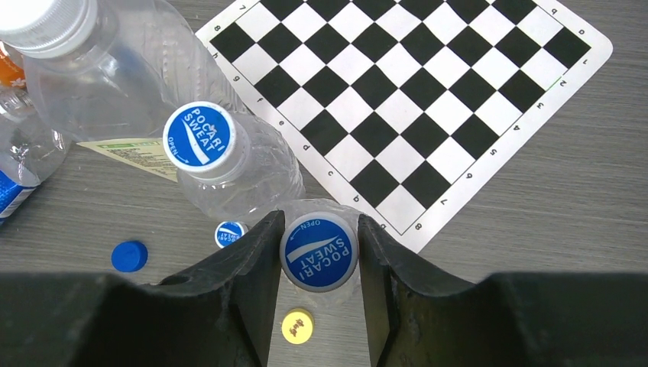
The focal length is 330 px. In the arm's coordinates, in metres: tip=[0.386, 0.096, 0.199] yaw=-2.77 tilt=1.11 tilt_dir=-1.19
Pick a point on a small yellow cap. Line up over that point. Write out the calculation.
Small yellow cap: at (298, 324)
Going straight down, the gripper lands at: (318, 221)
Error right in the image ≈ -0.027 m
Error up in the image ≈ -0.075 m
Image right, in the arm's axes = (cos(yaw), sin(yaw)) = (cos(-2.77), sin(-2.77)) = (-0.932, -0.363)
Image up, in the arm's axes = (-sin(yaw), cos(yaw)) = (0.363, -0.932)
Move = error right × image right + error up × image up = -0.027 × (-0.932, -0.363) + (-0.075) × (0.363, -0.932) = (-0.002, 0.080) m
Target = tip + move = (0.386, 0.096) + (-0.002, 0.080) = (0.384, 0.176) m
Length of the move = √((-0.002)² + 0.080²) = 0.080 m
Lined up to begin with (within 0.02 m)? 0.080 ≥ 0.02, so no
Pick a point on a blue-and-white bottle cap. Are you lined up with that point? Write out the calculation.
Blue-and-white bottle cap: at (318, 250)
Going straight down, the gripper lands at: (318, 221)
Error right in the image ≈ 0.001 m
Error up in the image ≈ -0.013 m
Image right, in the arm's axes = (cos(yaw), sin(yaw)) = (cos(-2.77), sin(-2.77)) = (-0.932, -0.363)
Image up, in the arm's axes = (-sin(yaw), cos(yaw)) = (0.363, -0.932)
Move = error right × image right + error up × image up = 0.001 × (-0.932, -0.363) + (-0.013) × (0.363, -0.932) = (-0.006, 0.012) m
Target = tip + move = (0.386, 0.096) + (-0.006, 0.012) = (0.380, 0.108) m
Length of the move = √((-0.006)² + 0.012²) = 0.013 m
Lined up (within 0.02 m)? 0.013 < 0.02, so yes
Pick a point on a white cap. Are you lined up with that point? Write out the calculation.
White cap: at (46, 26)
Going straight down, the gripper lands at: (318, 221)
Error right in the image ≈ -0.101 m
Error up in the image ≈ 0.068 m
Image right, in the arm's axes = (cos(yaw), sin(yaw)) = (cos(-2.77), sin(-2.77)) = (-0.932, -0.363)
Image up, in the arm's axes = (-sin(yaw), cos(yaw)) = (0.363, -0.932)
Move = error right × image right + error up × image up = -0.101 × (-0.932, -0.363) + 0.068 × (0.363, -0.932) = (0.119, -0.027) m
Target = tip + move = (0.386, 0.096) + (0.119, -0.027) = (0.505, 0.069) m
Length of the move = √(0.119² + (-0.027)²) = 0.122 m
Lined up (within 0.02 m)? 0.122 ≥ 0.02, so no
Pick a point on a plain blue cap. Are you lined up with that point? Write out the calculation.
Plain blue cap: at (129, 258)
Going straight down, the gripper lands at: (318, 221)
Error right in the image ≈ -0.192 m
Error up in the image ≈ -0.015 m
Image right, in the arm's axes = (cos(yaw), sin(yaw)) = (cos(-2.77), sin(-2.77)) = (-0.932, -0.363)
Image up, in the arm's axes = (-sin(yaw), cos(yaw)) = (0.363, -0.932)
Move = error right × image right + error up × image up = -0.192 × (-0.932, -0.363) + (-0.015) × (0.363, -0.932) = (0.173, 0.084) m
Target = tip + move = (0.386, 0.096) + (0.173, 0.084) = (0.559, 0.180) m
Length of the move = √(0.173² + 0.084²) = 0.192 m
Lined up (within 0.02 m)? 0.192 ≥ 0.02, so no
